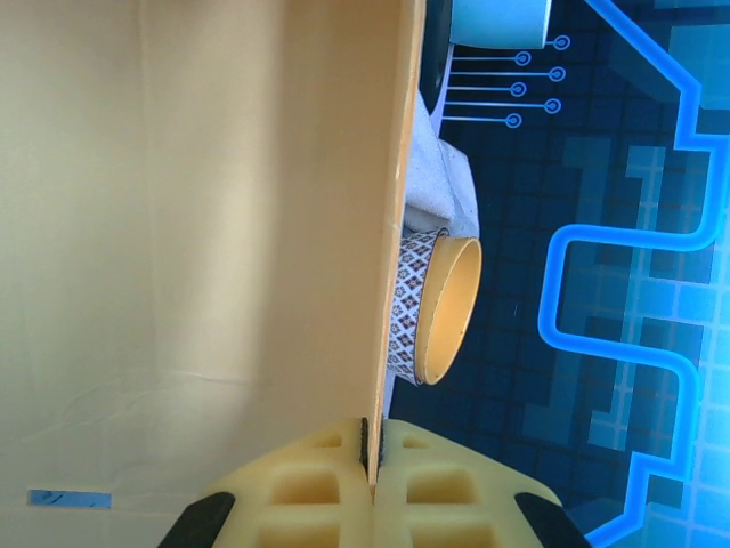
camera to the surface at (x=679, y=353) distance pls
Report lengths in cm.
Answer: 43.1 centimeters from the camera.
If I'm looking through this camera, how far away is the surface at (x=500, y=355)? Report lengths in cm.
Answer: 48.0 centimeters from the camera.
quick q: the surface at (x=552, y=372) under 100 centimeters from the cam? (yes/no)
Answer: Yes.
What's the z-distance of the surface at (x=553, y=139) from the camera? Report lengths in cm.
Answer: About 48.5 centimeters from the camera.
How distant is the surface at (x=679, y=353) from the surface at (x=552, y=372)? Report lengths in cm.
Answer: approx 11.8 centimeters
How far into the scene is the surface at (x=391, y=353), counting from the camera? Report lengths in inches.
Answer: Maybe 11.9 inches.
